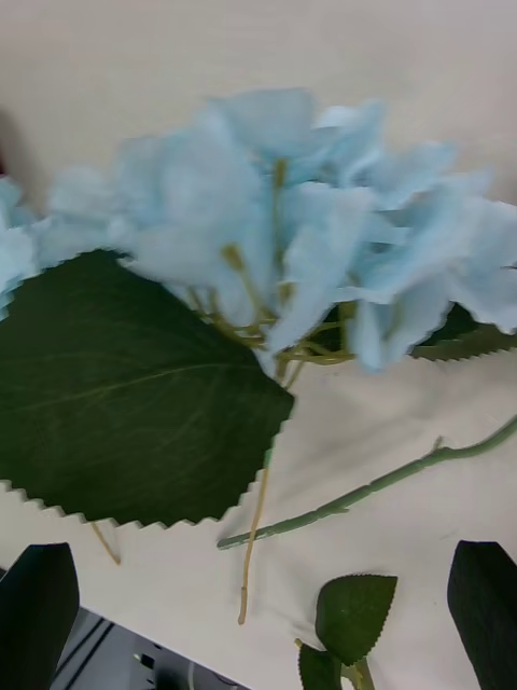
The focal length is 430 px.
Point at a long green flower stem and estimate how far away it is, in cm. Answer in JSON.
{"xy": [438, 454], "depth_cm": 20.7}
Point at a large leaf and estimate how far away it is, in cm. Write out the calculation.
Pixel: (349, 619)
Opposite edges: (337, 658), (362, 574)
Apparent size = √((362 − 337)² + (658 − 574)²) = 88 px
Actual size ≈ 5.4 cm
Distance from the camera = focal length × actual size ÷ apparent size = 430 × 5.4 ÷ 88 = 26.4 cm
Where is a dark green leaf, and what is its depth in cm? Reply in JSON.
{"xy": [315, 670], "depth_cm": 25.9}
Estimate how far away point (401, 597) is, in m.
0.255
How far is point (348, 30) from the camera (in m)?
0.159
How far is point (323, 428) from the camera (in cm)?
22.8
